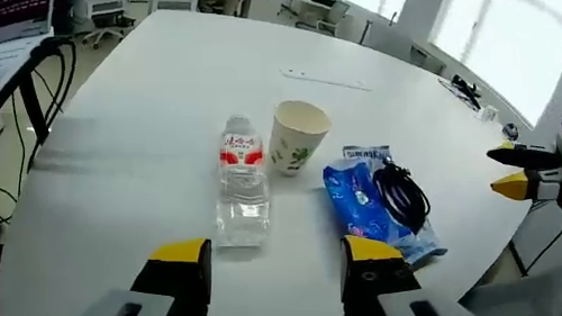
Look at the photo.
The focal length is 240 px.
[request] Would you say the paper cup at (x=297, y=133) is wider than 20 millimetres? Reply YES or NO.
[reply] YES
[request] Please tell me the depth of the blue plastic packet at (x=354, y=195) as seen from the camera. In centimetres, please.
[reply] It's 28.7 centimetres away.
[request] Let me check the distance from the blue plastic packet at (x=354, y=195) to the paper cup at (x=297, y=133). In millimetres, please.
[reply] They're about 112 millimetres apart.
